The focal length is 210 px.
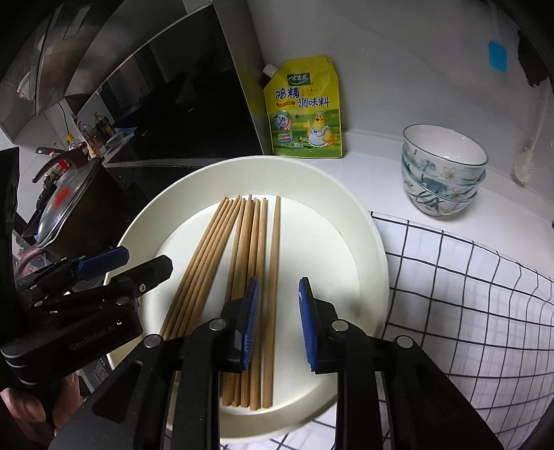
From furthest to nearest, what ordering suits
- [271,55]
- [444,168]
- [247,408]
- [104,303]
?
1. [271,55]
2. [444,168]
3. [247,408]
4. [104,303]

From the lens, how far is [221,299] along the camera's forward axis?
8.18 inches

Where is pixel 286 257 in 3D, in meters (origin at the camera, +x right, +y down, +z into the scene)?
(0.008, 0.023, 0.223)

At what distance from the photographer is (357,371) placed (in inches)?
2.11

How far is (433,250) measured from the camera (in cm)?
19.8

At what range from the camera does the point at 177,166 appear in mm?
448

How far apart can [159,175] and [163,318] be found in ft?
1.234

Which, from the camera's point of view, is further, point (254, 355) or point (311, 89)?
point (311, 89)

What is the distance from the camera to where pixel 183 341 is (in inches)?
2.82

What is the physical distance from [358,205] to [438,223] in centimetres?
16.1

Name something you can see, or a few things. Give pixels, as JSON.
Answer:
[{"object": "white cloth", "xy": [467, 294]}]

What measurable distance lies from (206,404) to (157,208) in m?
0.263

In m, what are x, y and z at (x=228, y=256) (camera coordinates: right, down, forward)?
(-0.057, 0.023, 0.237)

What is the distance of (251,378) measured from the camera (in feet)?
0.507

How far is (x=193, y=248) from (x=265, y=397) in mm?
192

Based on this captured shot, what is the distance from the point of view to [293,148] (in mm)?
347

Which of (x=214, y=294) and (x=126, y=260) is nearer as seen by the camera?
(x=126, y=260)

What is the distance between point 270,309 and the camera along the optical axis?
19.1 cm
